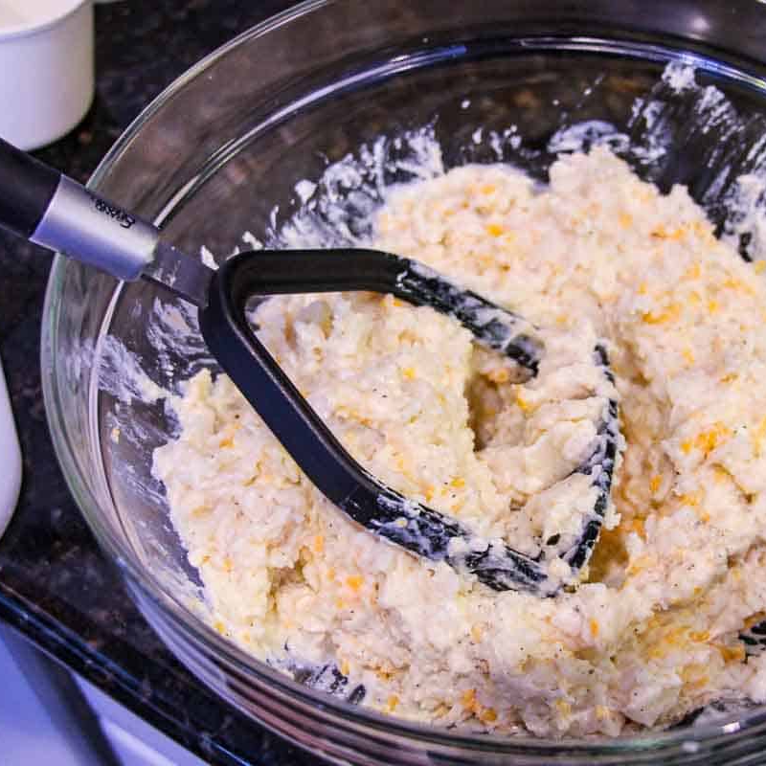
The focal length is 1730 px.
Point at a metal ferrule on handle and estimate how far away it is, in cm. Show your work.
Position in the image: (96, 232)
Edges: (46, 208), (152, 259)
Apparent span = √((152 − 46)² + (259 − 208)²) = 118 px
True span ≈ 2.8 cm
Depth = focal length × true span ÷ apparent span = 1730 × 2.8 ÷ 118 = 41.1 cm
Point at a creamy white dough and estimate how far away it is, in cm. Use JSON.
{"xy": [424, 408], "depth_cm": 44.7}
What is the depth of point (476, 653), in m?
0.42
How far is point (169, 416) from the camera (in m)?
0.47
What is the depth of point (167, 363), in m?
0.47
